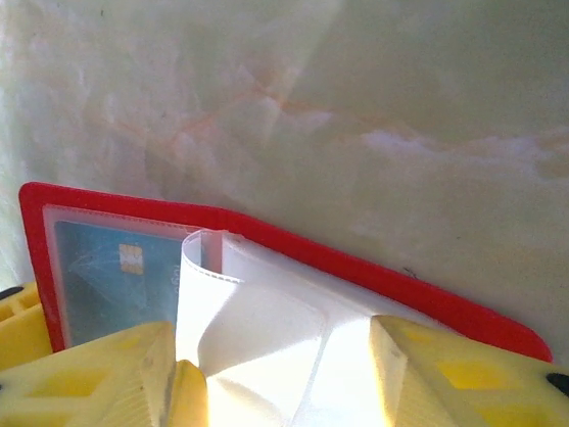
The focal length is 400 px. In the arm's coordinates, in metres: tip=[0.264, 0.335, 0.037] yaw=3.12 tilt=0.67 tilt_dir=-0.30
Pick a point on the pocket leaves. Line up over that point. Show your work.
Pocket leaves: at (262, 315)
Where the gripper would land: (305, 309)
Error right in the picture ≈ -0.013 m
Error up in the picture ≈ -0.005 m
Picture right, in the arm's axes = (cos(yaw), sin(yaw)) = (cos(3.12), sin(3.12)) = (-1.000, 0.022)
Picture up, in the arm's axes = (-sin(yaw), cos(yaw)) = (-0.022, -1.000)
Move = error right × picture right + error up × picture up = -0.013 × (-1.000, 0.022) + (-0.005) × (-0.022, -1.000) = (0.013, 0.005) m
New position = tip + move = (0.264, 0.335) + (0.013, 0.005) = (0.277, 0.340) m
Length of the move = √(0.013² + 0.005²) = 0.014 m
Already lined up (within 0.02 m)? 0.014 < 0.02, so yes
